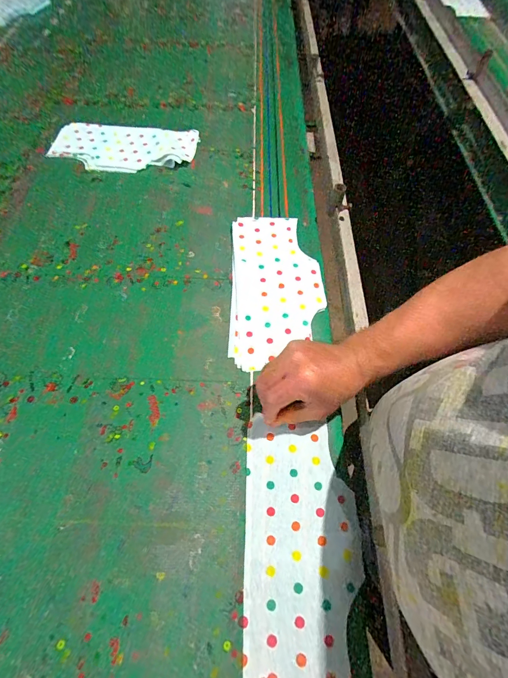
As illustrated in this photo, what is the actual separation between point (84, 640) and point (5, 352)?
364 millimetres

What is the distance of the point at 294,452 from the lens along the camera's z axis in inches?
16.00

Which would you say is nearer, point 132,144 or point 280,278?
point 280,278

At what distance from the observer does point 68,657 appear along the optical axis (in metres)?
0.318

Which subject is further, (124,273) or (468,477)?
(124,273)

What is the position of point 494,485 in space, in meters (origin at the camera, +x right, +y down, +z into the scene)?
(0.153, 0.093, 0.210)

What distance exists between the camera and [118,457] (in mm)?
405

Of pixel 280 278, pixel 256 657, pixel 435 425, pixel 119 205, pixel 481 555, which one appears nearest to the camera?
pixel 481 555

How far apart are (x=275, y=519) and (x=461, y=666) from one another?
191 millimetres

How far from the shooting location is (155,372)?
45.8 centimetres

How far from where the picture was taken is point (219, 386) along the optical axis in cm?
45.0

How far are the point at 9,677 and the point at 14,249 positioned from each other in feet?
1.864

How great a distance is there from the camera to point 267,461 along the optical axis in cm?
40.2

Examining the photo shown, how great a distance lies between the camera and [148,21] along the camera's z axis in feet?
3.701

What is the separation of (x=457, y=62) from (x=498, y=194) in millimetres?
413

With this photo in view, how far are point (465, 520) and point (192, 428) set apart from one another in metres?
0.298

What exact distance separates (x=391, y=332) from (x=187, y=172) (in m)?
0.533

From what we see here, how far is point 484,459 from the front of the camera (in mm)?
220

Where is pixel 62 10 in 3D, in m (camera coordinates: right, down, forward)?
(-0.665, -1.139, 1.144)

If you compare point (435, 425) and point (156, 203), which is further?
point (156, 203)

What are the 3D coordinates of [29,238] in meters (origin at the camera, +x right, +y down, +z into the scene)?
(-0.397, -0.177, 0.582)

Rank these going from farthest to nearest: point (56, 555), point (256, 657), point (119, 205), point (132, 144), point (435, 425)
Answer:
point (132, 144)
point (119, 205)
point (56, 555)
point (256, 657)
point (435, 425)

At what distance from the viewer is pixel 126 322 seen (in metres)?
0.499
